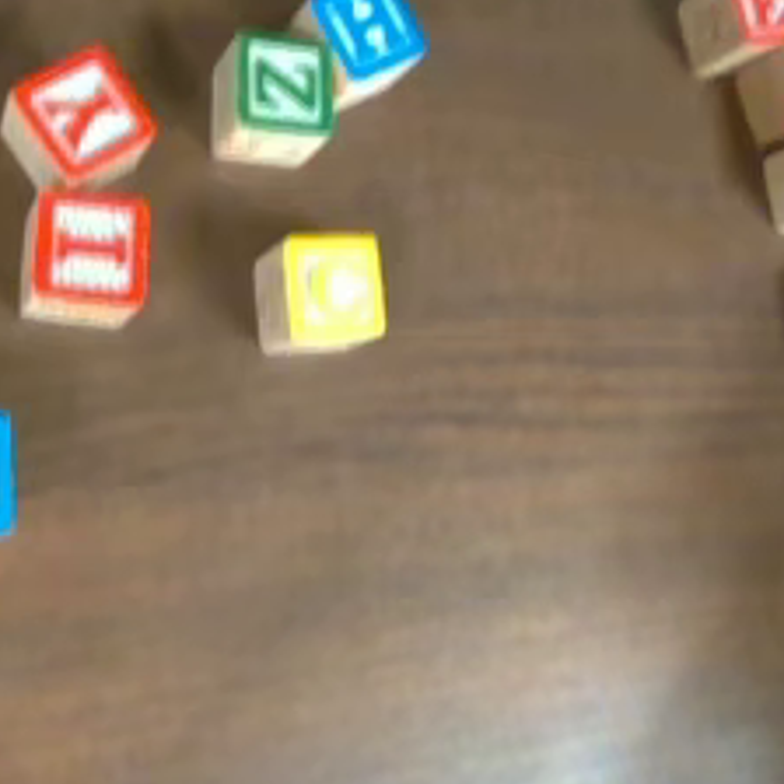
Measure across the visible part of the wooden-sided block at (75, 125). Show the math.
True size ~ 3.4 cm
Edge pixels: (41, 73), (111, 178)
Apparent size = sqrt((111 - 41)**2 + (178 - 73)**2) = 126 px
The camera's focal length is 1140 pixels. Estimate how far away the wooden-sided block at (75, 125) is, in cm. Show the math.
Distance from the camera = focal length * true size / apparent size = 1140 * 3.4 / 126 = 30.8 cm
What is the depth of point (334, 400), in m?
0.363
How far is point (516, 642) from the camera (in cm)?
37.3
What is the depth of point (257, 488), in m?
0.348
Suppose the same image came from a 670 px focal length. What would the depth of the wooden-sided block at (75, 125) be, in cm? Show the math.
Distance from the camera = focal length * true size / apparent size = 670 * 3.4 / 126 = 18.1 cm
